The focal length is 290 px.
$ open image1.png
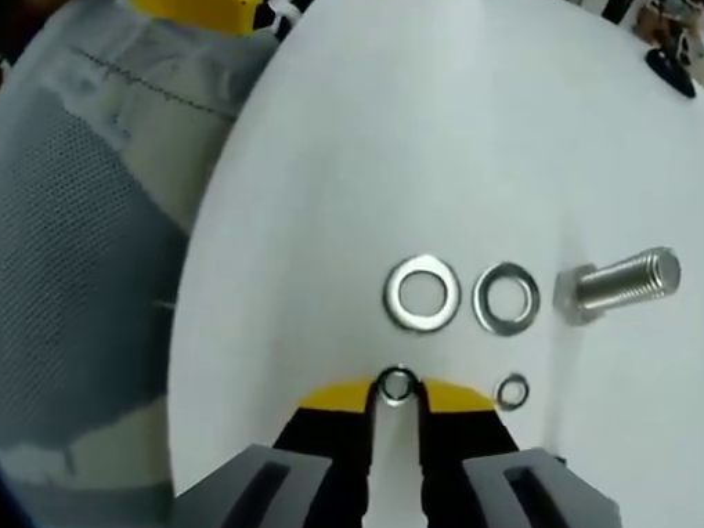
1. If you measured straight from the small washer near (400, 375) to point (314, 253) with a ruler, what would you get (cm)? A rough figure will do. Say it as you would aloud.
Seven centimetres.
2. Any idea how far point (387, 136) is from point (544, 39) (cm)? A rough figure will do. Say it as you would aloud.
Twenty-one centimetres.
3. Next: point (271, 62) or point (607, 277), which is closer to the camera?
Point (607, 277).
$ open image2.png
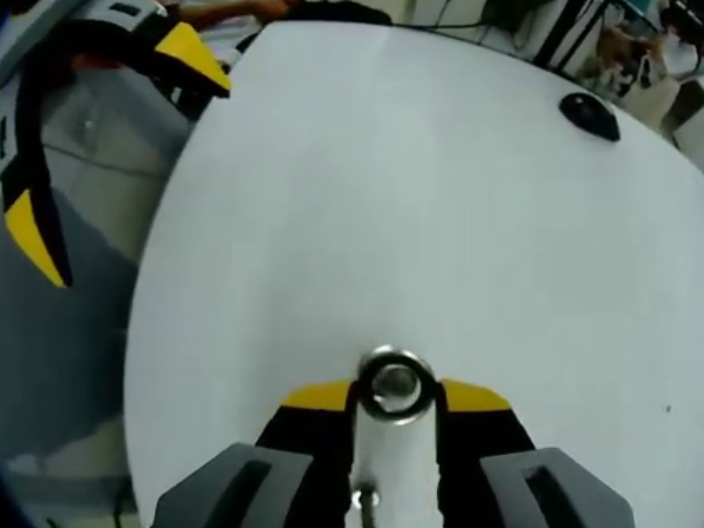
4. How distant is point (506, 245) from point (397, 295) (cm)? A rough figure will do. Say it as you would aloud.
Ten centimetres.
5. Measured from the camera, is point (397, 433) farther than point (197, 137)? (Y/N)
N.
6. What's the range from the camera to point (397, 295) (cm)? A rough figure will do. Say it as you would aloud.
Twenty centimetres.
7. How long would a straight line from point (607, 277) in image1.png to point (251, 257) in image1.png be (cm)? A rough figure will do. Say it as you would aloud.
Seventeen centimetres.
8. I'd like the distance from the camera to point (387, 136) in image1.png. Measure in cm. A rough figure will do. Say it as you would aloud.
Fifteen centimetres.
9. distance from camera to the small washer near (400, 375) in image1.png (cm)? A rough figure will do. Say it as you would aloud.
Twelve centimetres.
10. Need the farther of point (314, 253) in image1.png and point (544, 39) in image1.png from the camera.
Point (544, 39) in image1.png.
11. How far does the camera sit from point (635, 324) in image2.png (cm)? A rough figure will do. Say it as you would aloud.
Nineteen centimetres.
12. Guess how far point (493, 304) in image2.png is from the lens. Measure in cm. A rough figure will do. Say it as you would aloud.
Twenty centimetres.
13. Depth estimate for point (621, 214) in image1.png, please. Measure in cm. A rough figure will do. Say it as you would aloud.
Twelve centimetres.
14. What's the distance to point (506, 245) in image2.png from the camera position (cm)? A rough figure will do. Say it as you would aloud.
Twenty-two centimetres.
